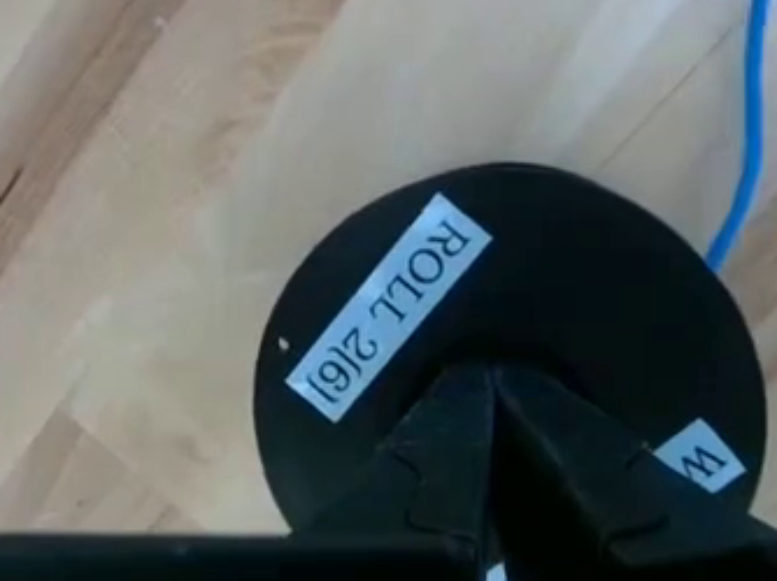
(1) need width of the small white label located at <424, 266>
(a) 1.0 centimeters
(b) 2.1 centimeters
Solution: a
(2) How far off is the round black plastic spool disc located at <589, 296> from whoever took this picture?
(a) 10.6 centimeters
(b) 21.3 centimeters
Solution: a
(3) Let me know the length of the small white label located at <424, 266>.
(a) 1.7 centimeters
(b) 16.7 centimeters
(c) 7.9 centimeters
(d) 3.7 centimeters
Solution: d
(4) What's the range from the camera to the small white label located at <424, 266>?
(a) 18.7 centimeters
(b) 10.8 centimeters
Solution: b
